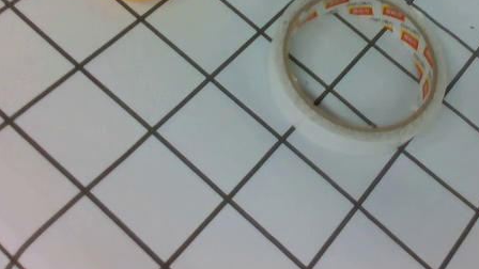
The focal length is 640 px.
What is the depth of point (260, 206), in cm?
30.1
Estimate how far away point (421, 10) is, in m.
0.379
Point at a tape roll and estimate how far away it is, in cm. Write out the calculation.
Pixel: (404, 22)
Opposite edges: (268, 70), (445, 70)
Size in pixels = 445 - 268 = 177 px
Physical size: about 9.4 cm
Distance = focal length * physical size / size in pixels = 640 * 9.4 / 177 = 34.0 cm
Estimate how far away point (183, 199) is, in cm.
29.4
